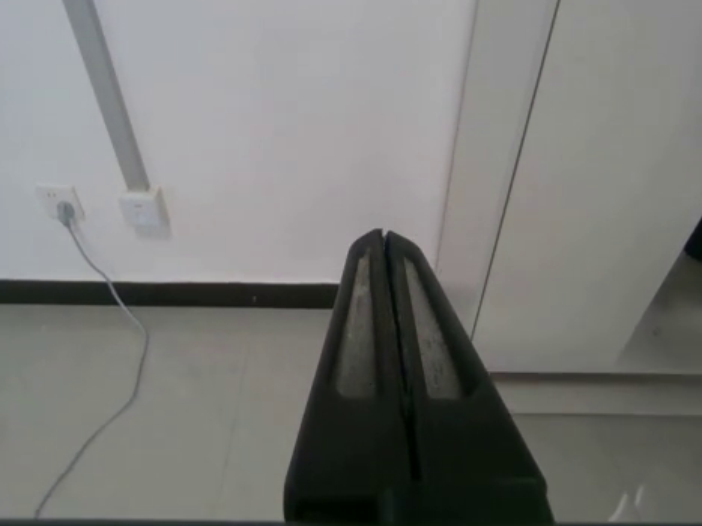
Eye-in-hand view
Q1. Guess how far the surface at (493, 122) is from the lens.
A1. 54.0 cm.

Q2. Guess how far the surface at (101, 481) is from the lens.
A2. 71.3 cm.

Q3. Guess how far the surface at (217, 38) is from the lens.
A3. 65.4 cm.

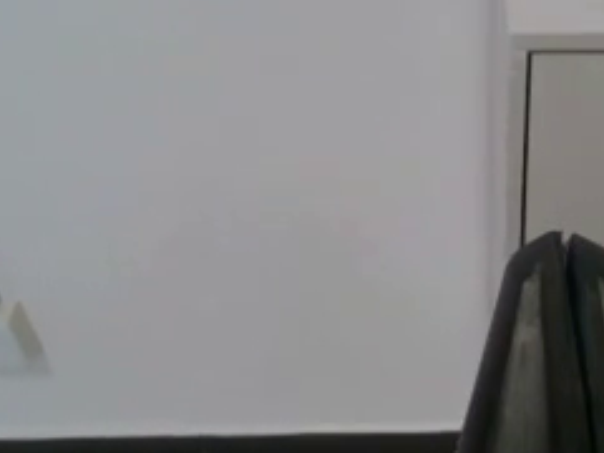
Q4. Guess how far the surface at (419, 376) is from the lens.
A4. 89.2 cm.

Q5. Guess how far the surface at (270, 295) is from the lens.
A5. 84.2 cm.

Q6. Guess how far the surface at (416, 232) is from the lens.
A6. 76.9 cm.

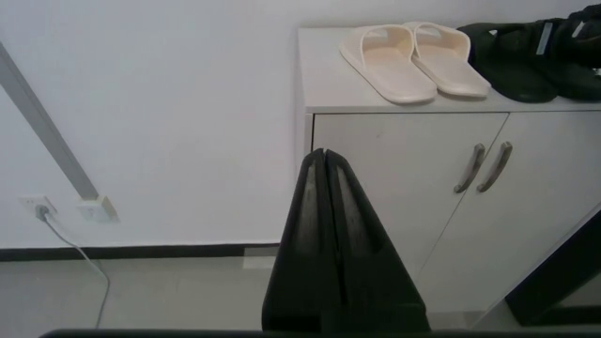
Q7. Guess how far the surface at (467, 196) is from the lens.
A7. 43.6 cm.

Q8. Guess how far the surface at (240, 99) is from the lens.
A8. 59.1 cm.

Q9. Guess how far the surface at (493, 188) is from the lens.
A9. 42.6 cm.

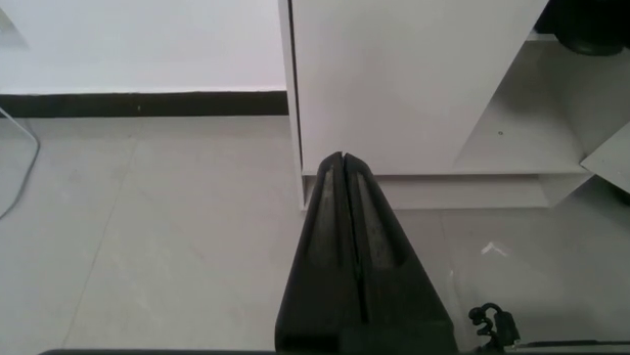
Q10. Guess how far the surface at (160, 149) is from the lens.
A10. 66.9 cm.

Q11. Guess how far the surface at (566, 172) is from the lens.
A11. 49.6 cm.

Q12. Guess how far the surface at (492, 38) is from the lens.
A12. 31.1 cm.

